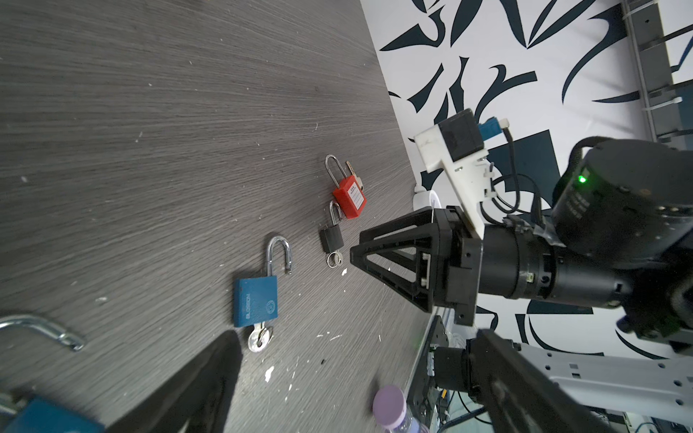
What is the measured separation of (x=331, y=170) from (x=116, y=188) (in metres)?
0.229

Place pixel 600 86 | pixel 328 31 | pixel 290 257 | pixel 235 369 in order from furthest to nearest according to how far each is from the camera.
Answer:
1. pixel 600 86
2. pixel 328 31
3. pixel 290 257
4. pixel 235 369

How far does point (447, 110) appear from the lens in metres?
0.610

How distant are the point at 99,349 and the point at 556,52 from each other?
74.6 cm

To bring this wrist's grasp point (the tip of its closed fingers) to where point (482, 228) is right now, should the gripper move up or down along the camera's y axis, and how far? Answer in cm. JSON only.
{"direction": "up", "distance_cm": 3.5}

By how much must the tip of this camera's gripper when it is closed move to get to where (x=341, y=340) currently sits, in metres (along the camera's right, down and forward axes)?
(-0.015, 0.099, 0.197)

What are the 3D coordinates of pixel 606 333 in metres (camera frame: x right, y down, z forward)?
(0.598, 0.284, 0.575)

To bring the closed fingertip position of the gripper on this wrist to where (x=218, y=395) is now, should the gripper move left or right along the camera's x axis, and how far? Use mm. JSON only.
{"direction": "left", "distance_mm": 48}

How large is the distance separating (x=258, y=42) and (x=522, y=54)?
53.4cm

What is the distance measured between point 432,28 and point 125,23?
0.599m

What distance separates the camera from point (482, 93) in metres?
0.566

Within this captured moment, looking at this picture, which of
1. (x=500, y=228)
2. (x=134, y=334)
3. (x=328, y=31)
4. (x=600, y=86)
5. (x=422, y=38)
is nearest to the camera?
(x=134, y=334)

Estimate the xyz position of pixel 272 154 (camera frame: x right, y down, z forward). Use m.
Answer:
(-0.090, -0.054, 0.265)

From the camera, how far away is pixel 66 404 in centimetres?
12.4

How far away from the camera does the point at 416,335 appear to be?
447 millimetres

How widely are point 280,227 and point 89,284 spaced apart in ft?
0.454

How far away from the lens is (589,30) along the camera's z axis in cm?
45.5

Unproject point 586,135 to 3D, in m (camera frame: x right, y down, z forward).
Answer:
(0.474, -0.138, 0.496)

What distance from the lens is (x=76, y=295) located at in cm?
13.3

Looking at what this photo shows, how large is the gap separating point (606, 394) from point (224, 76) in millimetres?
566

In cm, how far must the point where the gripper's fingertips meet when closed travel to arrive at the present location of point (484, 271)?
14.0

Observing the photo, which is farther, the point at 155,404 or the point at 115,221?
the point at 115,221

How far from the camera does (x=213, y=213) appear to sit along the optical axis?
0.661 feet

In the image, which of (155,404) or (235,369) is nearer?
(155,404)

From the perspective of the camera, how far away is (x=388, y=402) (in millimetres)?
301

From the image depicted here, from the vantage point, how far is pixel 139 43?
0.184m
